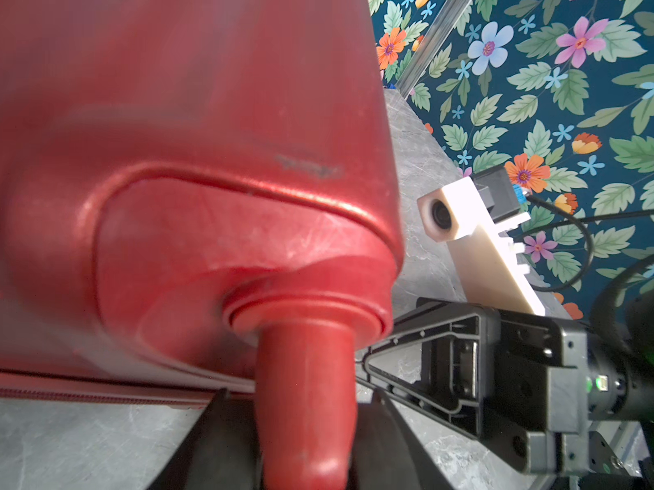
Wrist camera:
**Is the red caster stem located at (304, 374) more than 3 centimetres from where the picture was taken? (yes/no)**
yes

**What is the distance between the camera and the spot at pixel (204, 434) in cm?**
It's roughly 6.3 centimetres from the lens.

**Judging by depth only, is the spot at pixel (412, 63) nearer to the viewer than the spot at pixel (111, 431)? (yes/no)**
no

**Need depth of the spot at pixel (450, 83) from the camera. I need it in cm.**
Around 68.7 centimetres.

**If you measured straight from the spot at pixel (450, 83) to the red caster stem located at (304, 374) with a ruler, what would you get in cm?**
I get 79.8 centimetres.

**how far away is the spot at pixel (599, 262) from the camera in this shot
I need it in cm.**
About 55.6 centimetres.

